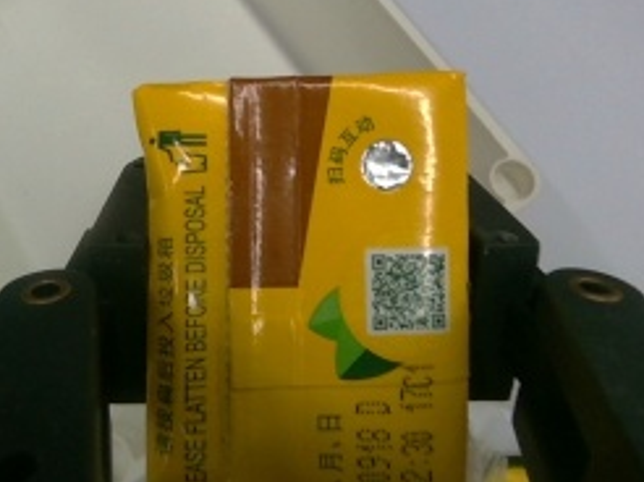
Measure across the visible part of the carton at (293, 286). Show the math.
Real span ~ 4.3 cm
Edge pixels: (146, 292), (471, 280)
Apparent span = sqrt((471 - 146)**2 + (292 - 280)**2) = 325 px
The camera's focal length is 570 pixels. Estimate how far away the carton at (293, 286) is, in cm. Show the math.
Distance from the camera = focal length * real span / apparent span = 570 * 4.3 / 325 = 7.5 cm
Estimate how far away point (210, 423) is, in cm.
7.5
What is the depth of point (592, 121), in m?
0.31
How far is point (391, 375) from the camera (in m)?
0.07
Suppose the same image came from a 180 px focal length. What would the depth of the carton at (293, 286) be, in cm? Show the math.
Distance from the camera = focal length * real span / apparent span = 180 * 4.3 / 325 = 2.4 cm
